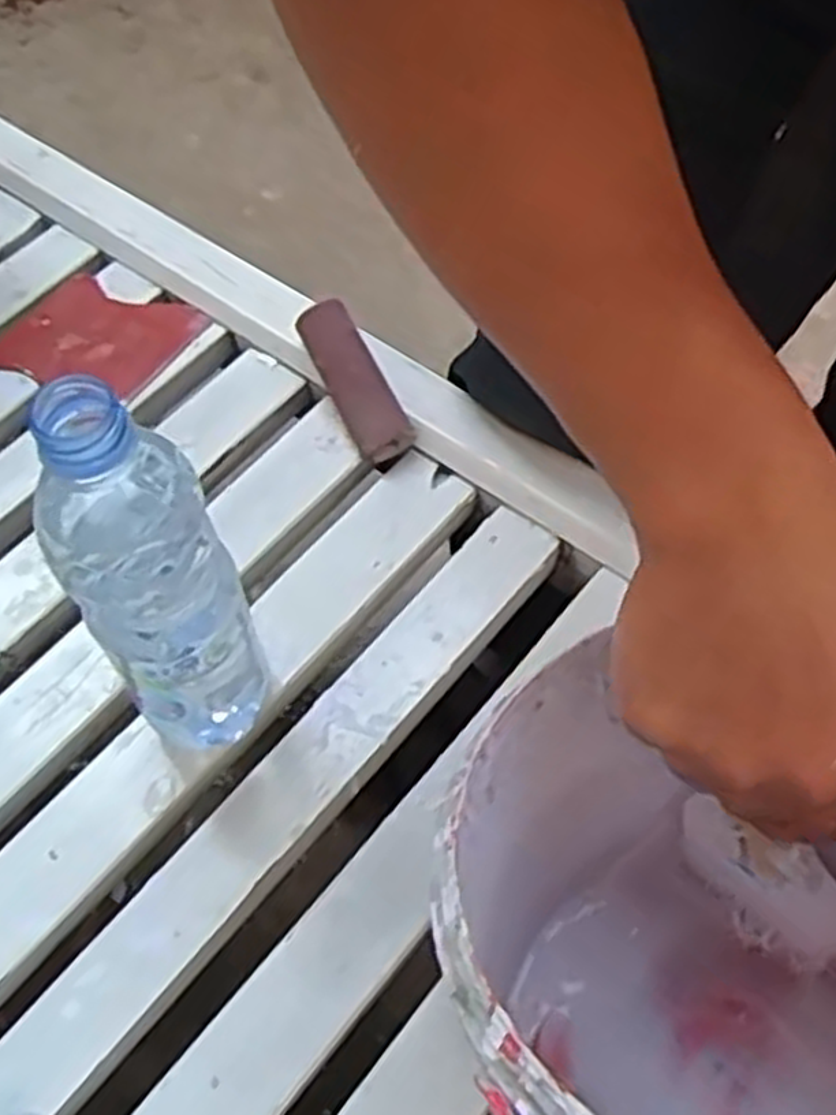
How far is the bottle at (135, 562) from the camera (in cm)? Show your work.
Opposite edges: (67, 375), (222, 746)
Actual size ≈ 16.8 cm
Size in the image = √((222 − 67)² + (746 − 375)²) = 402 px
Focal length ≈ 1010 px
Depth = focal length × actual size / size in the image = 1010 × 16.8 / 402 = 42.2 cm
